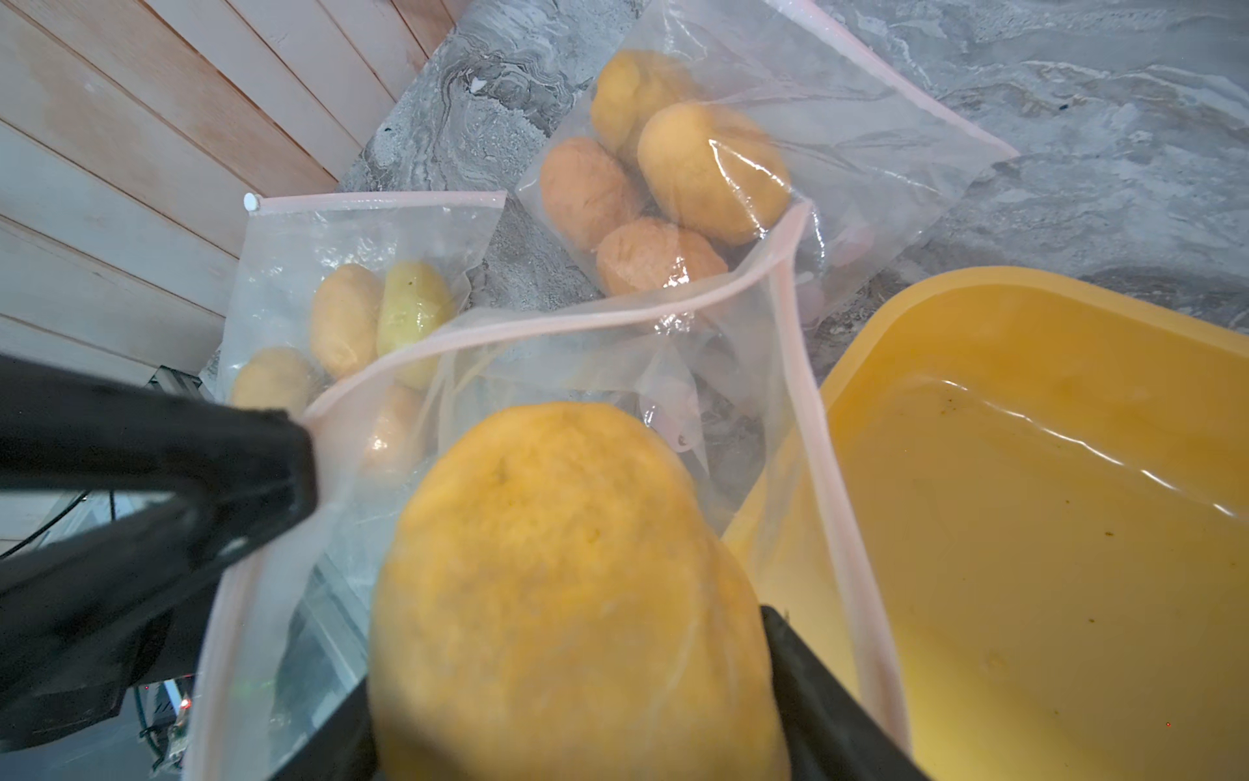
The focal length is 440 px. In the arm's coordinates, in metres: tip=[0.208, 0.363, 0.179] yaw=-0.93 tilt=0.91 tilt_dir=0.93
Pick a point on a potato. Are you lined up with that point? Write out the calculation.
Potato: at (561, 575)
Going straight down, the gripper lands at: (602, 634)
Offset right in the picture ≈ 0.006 m, after correcting for the viewing angle (in raw pixels, the point is left of the landing spot)
Offset up in the picture ≈ 0.010 m
Picture right, in the arm's axes = (cos(yaw), sin(yaw)) = (cos(-0.93), sin(-0.93)) = (0.598, -0.802)
Picture up, in the arm's axes = (-sin(yaw), cos(yaw)) = (0.802, 0.598)
Move = offset right * picture right + offset up * picture up = 0.006 * (0.598, -0.802) + 0.010 * (0.802, 0.598) = (0.012, 0.001) m
New position = tip + move = (0.208, 0.363) + (0.012, 0.001) = (0.220, 0.364) m
Distance to move = sqrt(0.012^2 + 0.001^2) = 0.012 m
Lined up (within 0.02 m)? 0.012 < 0.02, so yes
